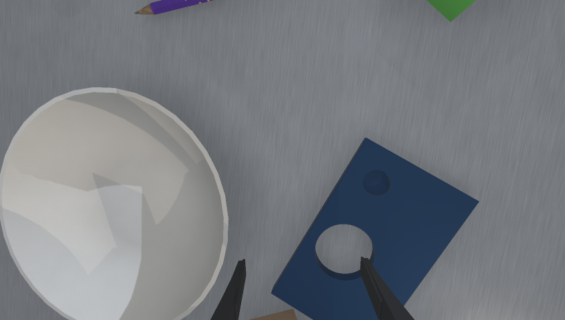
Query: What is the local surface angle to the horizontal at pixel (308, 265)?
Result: 0°.
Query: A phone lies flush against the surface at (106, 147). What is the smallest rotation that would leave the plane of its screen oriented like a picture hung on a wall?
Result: 62°.
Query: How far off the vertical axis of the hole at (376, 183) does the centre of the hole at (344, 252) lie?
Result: 5 centimetres.
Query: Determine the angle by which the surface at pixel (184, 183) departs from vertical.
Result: 89°.
